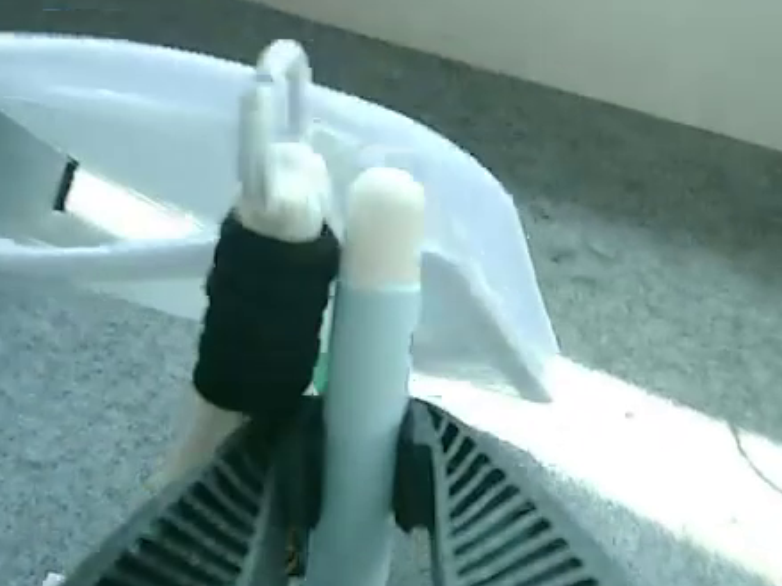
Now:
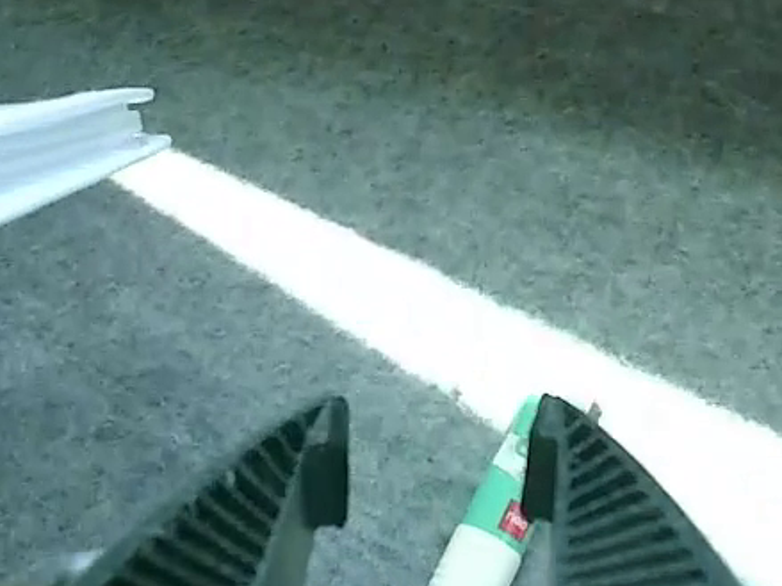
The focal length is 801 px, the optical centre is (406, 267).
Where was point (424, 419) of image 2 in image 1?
hidden
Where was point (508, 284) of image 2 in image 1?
hidden
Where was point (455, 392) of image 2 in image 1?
hidden
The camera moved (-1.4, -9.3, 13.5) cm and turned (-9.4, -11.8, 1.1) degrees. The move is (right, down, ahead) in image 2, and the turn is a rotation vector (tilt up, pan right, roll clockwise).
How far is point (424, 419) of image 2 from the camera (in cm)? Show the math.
In image 1: hidden, so can't triangulate
Depth by eye ≈ 25.9 cm
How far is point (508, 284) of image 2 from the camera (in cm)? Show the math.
In image 1: hidden, so can't triangulate
Depth by eye ≈ 28.3 cm
